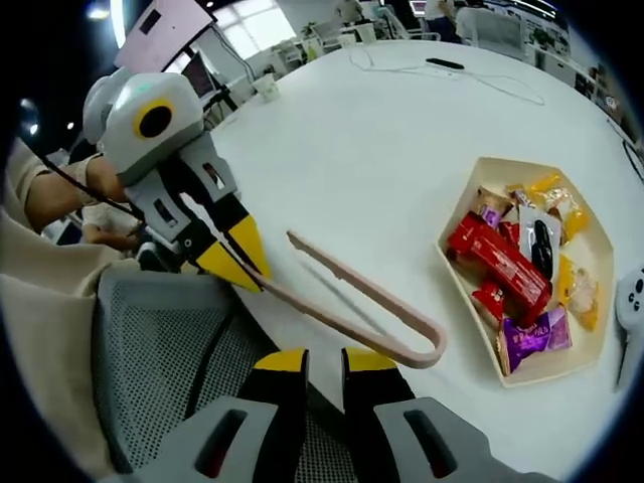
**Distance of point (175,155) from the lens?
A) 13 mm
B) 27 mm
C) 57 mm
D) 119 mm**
D

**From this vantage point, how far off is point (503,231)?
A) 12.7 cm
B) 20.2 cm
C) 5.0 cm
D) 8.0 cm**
A

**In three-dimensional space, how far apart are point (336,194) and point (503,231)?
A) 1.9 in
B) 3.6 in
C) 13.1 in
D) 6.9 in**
D

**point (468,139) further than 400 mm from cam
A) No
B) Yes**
A

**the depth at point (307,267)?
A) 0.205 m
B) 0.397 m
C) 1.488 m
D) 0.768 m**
A

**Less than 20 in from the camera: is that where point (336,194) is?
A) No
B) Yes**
B

